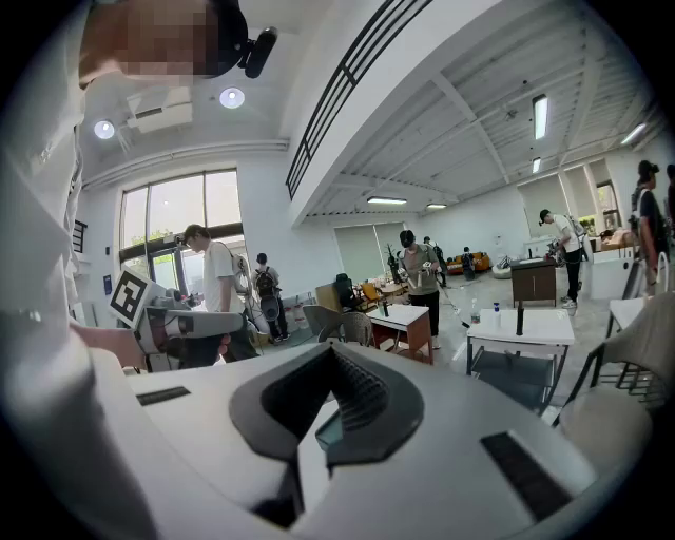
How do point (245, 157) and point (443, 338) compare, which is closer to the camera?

point (443, 338)

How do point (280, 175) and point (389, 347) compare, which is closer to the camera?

point (389, 347)

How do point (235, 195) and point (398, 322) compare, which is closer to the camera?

point (398, 322)

